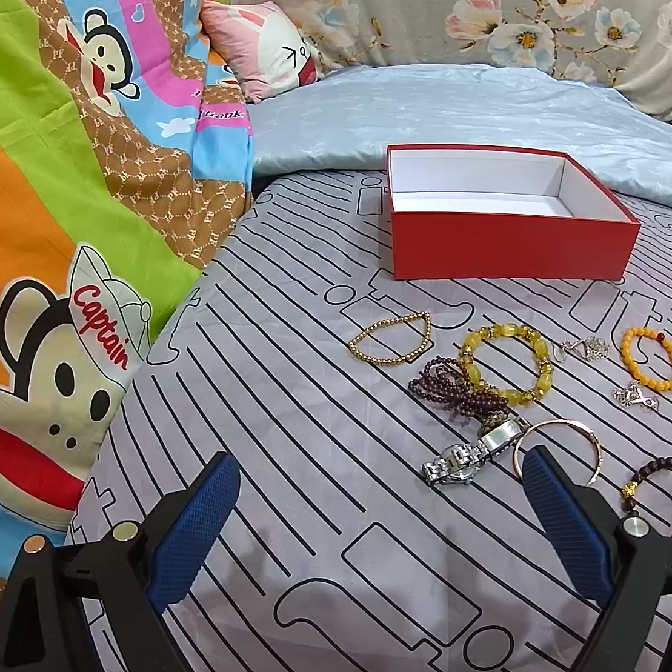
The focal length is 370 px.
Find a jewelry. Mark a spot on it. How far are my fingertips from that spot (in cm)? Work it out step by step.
Where the fingertips would meet: at (377, 442), depth ≈ 13.1 cm
Jewelry: at (426, 316), depth ≈ 28.7 cm
Ahead = object depth − fingertip depth = 28.7 − 13.1 = 15.6 cm
Right of the fingertips ≈ 3.8 cm
Down from the fingertips ≈ -5.7 cm
Distance = √(ahead² + right² + down²) = √(15.6² + 3.8² + (-5.7)²) = 17.0 cm
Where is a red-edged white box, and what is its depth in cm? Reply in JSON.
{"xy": [503, 231], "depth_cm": 27.8}
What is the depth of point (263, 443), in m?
0.224
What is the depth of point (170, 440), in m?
0.223
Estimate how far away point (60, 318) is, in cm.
20.5
